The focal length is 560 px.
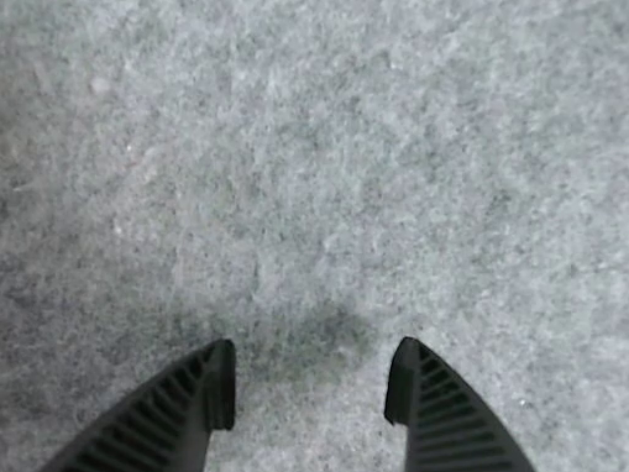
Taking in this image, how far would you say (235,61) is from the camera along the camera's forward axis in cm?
14.0

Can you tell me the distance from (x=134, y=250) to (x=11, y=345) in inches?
1.70

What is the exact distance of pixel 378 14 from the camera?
0.136 m

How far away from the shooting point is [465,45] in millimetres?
134

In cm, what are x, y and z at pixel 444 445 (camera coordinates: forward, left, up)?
(9.1, -2.1, -3.4)

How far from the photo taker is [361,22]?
0.448 ft

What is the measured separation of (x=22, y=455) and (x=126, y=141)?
9.0 cm

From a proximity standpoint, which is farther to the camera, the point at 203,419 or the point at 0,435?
the point at 0,435

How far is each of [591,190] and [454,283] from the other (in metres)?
0.038

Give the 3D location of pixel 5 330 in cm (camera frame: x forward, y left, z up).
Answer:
(14.8, 8.3, -2.5)

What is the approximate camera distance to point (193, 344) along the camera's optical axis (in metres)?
0.143

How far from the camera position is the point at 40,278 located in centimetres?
14.7

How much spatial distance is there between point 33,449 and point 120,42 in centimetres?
11.0

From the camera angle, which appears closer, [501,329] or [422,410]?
[422,410]

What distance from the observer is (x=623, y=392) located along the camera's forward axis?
0.132 metres

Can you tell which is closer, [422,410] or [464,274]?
[422,410]

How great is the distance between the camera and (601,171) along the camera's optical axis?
13.1 centimetres

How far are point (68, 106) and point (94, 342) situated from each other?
2.43 inches

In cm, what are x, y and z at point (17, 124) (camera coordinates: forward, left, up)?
(14.6, 7.7, 2.9)

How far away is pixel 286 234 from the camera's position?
0.140 m
